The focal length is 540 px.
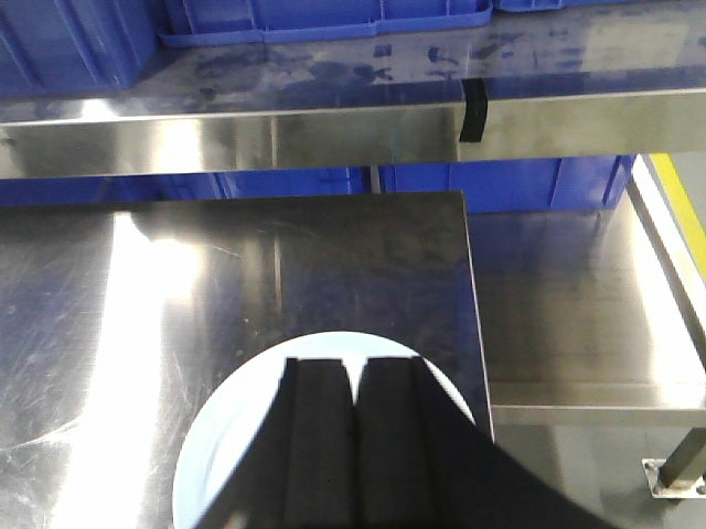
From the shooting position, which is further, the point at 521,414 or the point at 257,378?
the point at 521,414

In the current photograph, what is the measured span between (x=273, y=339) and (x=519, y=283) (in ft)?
2.197

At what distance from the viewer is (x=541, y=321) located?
3.011 feet

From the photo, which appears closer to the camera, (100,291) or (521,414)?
(100,291)

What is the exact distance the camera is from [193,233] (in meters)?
0.513

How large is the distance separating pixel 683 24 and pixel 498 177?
51.4cm

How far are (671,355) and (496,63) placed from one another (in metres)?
0.601

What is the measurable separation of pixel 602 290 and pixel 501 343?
21.3 centimetres

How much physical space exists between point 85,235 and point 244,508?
0.516 meters

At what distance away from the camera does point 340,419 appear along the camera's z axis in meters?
0.091

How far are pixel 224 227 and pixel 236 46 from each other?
0.189 m

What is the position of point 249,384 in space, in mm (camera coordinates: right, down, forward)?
(-70, 97, 380)

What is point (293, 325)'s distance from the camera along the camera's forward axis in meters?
0.427

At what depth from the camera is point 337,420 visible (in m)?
0.091

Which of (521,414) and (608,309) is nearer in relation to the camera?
(521,414)

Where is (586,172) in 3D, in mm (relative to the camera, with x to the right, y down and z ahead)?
(419, -129, 989)

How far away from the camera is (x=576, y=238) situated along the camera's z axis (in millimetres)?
1047

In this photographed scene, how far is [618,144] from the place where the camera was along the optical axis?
1.498 feet

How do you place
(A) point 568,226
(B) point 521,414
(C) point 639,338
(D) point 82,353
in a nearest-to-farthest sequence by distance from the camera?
(D) point 82,353, (B) point 521,414, (C) point 639,338, (A) point 568,226

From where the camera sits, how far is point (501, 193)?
105.2cm

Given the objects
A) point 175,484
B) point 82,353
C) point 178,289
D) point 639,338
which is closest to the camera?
point 175,484

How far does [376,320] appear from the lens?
1.387ft

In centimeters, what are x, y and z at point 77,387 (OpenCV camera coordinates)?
(-20.1, 10.5, 40.6)
